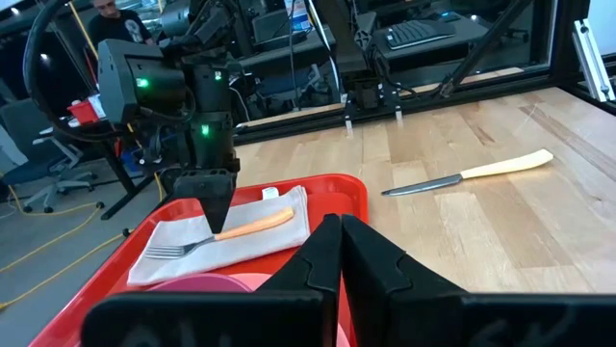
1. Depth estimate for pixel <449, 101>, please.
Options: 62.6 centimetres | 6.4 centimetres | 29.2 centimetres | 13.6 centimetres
62.6 centimetres
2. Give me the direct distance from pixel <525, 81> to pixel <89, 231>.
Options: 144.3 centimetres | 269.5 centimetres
269.5 centimetres
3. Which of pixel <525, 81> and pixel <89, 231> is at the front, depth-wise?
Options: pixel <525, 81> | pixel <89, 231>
pixel <525, 81>
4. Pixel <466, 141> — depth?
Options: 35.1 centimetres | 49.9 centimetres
49.9 centimetres
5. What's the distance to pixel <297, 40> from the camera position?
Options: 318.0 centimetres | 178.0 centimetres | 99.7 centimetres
99.7 centimetres
